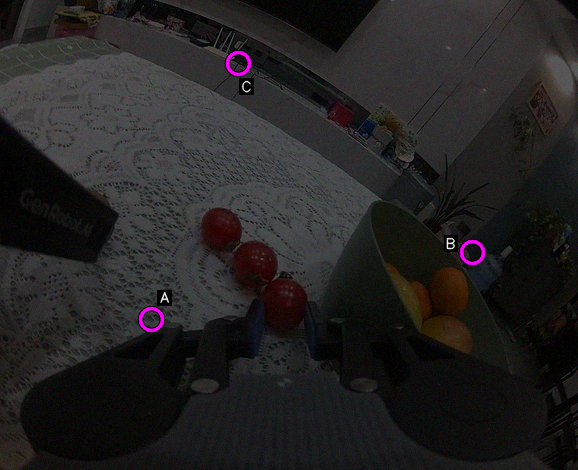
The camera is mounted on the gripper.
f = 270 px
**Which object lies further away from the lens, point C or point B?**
point B

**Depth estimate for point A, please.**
13 centimeters

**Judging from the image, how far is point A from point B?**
285 centimeters

